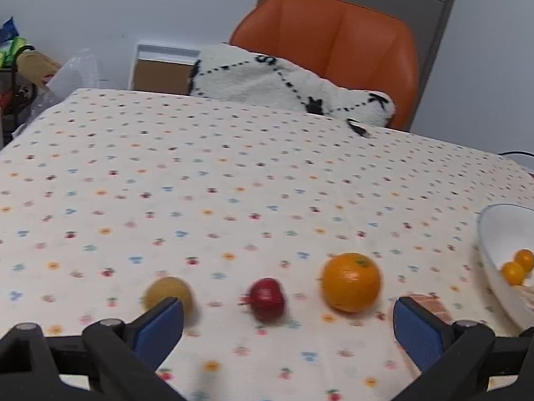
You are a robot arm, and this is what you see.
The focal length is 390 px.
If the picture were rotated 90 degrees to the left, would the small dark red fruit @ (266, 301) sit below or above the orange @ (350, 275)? below
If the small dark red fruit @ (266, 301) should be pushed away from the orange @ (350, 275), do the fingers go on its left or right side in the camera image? right
